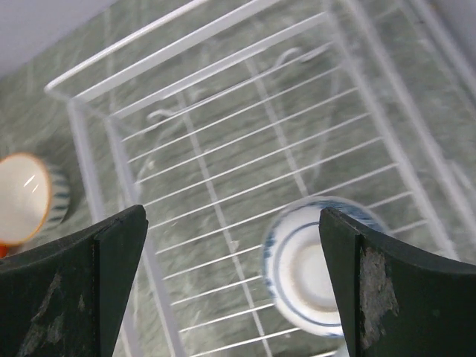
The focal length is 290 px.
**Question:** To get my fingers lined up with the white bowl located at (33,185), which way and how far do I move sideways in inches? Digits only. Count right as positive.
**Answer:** -10.9

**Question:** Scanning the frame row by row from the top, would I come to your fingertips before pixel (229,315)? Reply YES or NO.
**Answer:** YES

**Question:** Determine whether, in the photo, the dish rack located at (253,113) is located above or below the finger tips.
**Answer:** above

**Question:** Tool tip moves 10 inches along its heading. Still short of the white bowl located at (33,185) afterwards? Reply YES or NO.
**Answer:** NO

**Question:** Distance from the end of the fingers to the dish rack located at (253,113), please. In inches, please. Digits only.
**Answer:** 8.4

